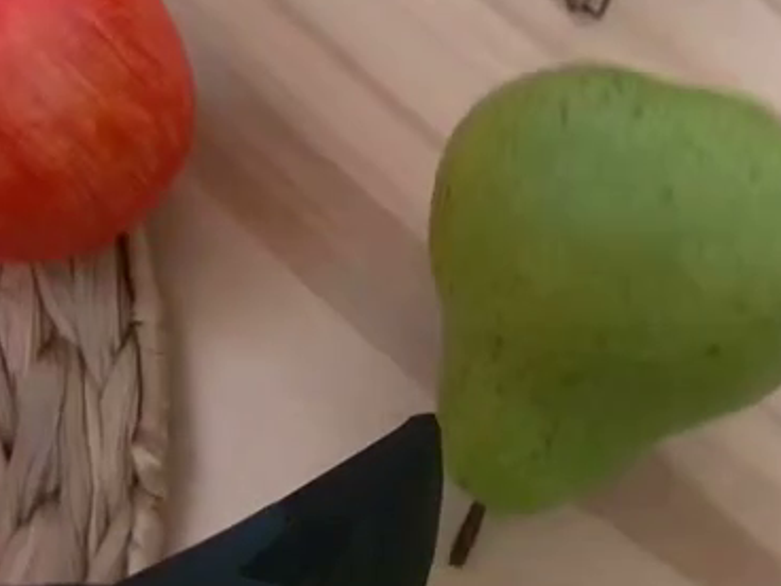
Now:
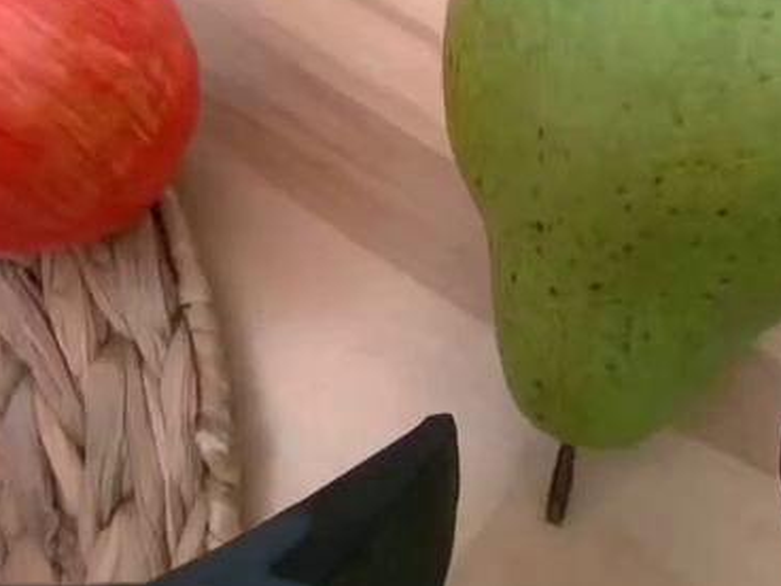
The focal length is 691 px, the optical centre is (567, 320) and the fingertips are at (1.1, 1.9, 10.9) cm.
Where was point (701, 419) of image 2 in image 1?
[598, 498]
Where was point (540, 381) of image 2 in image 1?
[470, 454]
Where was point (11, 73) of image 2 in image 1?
[47, 122]
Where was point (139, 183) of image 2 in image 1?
[129, 219]
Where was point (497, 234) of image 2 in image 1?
[457, 332]
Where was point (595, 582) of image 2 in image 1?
out of view
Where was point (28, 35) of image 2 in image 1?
[69, 90]
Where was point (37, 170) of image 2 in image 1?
[47, 206]
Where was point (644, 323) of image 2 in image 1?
[568, 428]
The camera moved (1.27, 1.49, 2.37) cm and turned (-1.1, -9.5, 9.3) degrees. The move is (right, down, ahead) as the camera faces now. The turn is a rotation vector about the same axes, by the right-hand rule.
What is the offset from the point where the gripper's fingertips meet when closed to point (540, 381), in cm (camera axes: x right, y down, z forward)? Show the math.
Same point in image 1: (470, 454)
Lens distortion: small
Corrected for the turn = (470, 454) rotated by (1.1, 9.5, -9.3) degrees = (606, 444)
Disparity in x = 606 - 540 = 66 px
Pixels from centre = 606 - 567 = 39 px
Depth = (focal length * move right - pixels from centre * move ahead) / disparity = (691 * 1.27 - 39 * 2.37) / 66 = (877.57 - 92.43) / 66 = 785.14 / 66 = 11.9 cm
Right of the camera = (x - centre x) * depth / focal length = (540 - 567) * 11.9 / 691 = -0.5 cm
Down from the camera = (y - centre y) * depth / focal length = (381 - 320) * 11.9 / 691 = 1.1 cm
Offset = (right, down, depth) - fingertips = (-0.5, 1.1, 11.9) - (1.1, 1.9, 10.9) = (-1.6, -0.8, 1.0) cm
Between the fingers? maybe
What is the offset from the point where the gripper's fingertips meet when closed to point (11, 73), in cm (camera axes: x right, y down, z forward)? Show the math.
Same point in image 1: (47, 122)
Lens distortion: small
Corrected for the turn = (47, 122) rotated by (1.1, 9.5, -9.3) degrees = (183, 198)
Disparity in x = 183 - 11 = 172 px
Pixels from centre = 183 - 567 = -384 px
Depth = (focal length * move right - pixels from centre * move ahead) / disparity = (691 * 1.27 - (-384) * 2.37) / 172 = (877.57 - (-910.08)) / 172 = 1787.65 / 172 = 10.4 cm
Right of the camera ≈ -8.5 cm
Down from the camera ≈ -3.8 cm
Offset = (right, down, depth) - fingertips = (-8.5, -3.8, 10.4) - (1.1, 1.9, 10.9) = (-9.6, -5.7, -0.5) cm
Between the fingers? no
